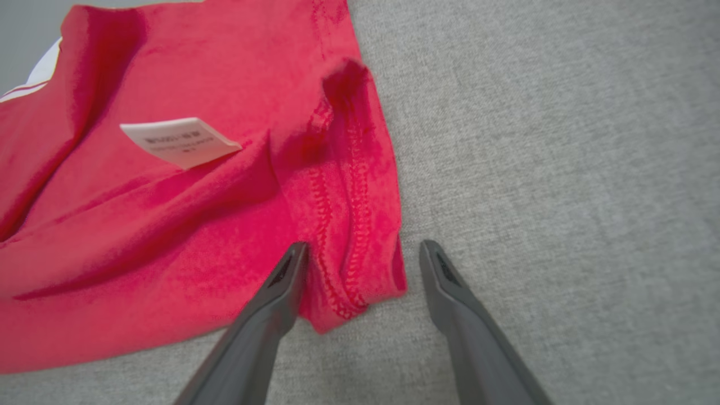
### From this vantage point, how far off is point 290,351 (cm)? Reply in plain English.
It's roughly 9.0 centimetres from the lens.

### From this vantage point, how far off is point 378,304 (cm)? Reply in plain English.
It's roughly 9.1 centimetres from the lens.

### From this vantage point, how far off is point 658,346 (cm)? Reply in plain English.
It's roughly 6.8 centimetres from the lens.

